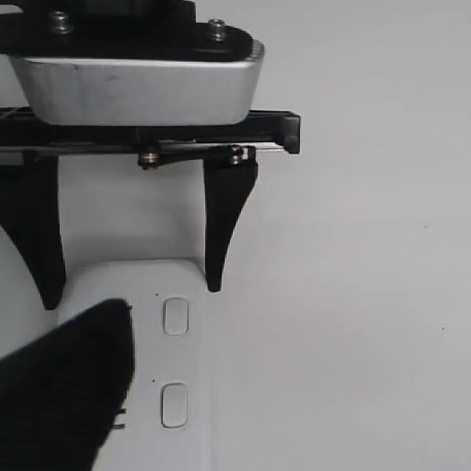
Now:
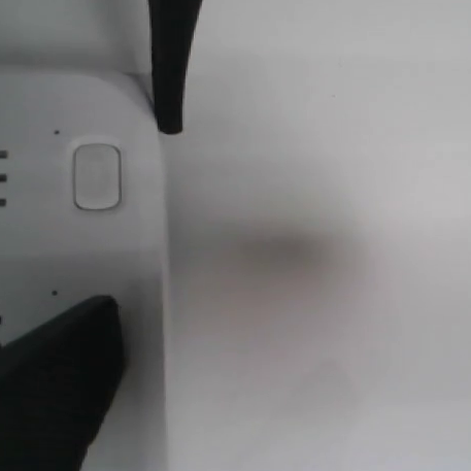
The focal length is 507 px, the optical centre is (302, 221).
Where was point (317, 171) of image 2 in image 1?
[299, 310]
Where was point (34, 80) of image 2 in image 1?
[146, 267]
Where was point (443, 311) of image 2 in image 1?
[381, 398]
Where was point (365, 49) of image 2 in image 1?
[325, 237]
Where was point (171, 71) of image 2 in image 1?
[217, 260]
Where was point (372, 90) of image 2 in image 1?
[331, 260]
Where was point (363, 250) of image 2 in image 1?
[328, 359]
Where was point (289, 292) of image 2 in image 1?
[282, 385]
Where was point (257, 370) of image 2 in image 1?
[262, 436]
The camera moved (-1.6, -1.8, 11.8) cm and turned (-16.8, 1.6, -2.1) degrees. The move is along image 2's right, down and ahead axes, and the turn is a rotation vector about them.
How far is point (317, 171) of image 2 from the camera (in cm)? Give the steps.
In image 1: (299, 310)
Lens distortion: small
With the camera's turn undone = (299, 310) rotated by (16.8, -1.6, 2.1) degrees = (284, 160)
Shift in x = 284 - 317 = -33 px
Pixels from centre = 284 - 302 = -18 px
Depth = (focal length * move right - pixels from centre * move ahead) / shift = (507 * (-1.6) - (-18) * 11.8) / (-33) = (-811.2 - (-212.4)) / (-33) = -598.8 / (-33) = 18.1 cm
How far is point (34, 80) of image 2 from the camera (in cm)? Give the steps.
In image 1: (146, 267)
Lens distortion: small
With the camera's turn undone = (146, 267) rotated by (16.8, -1.6, 2.1) degrees = (128, 110)
Shift in x = 128 - 34 = 94 px
Pixels from centre = 128 - 302 = -174 px
Depth = (focal length * move right - pixels from centre * move ahead) / shift = (507 * (-1.6) - (-174) * 11.8) / 94 = (-811.2 - (-2053.2)) / 94 = 1242 / 94 = 13.2 cm
